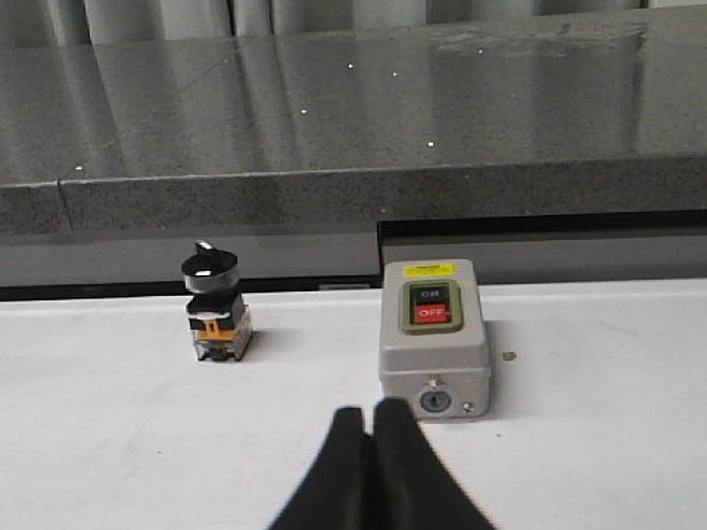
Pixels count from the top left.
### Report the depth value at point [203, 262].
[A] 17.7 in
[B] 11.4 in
A

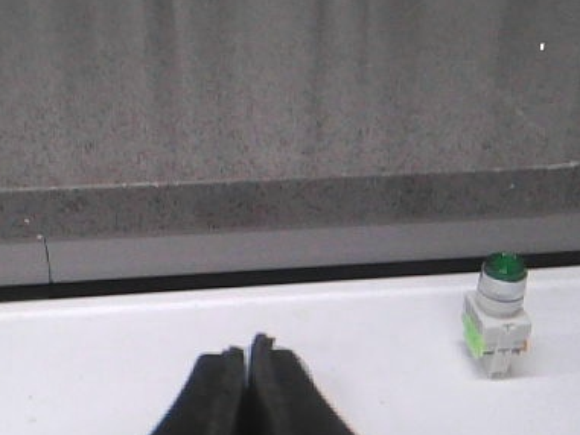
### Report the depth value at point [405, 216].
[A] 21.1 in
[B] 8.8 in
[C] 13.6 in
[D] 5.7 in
A

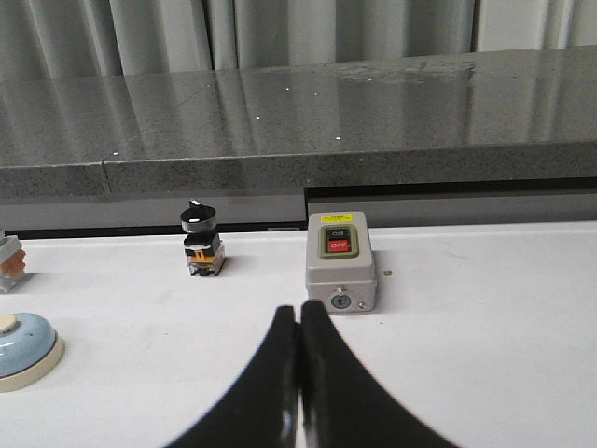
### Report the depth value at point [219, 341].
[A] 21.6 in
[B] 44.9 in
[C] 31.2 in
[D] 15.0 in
D

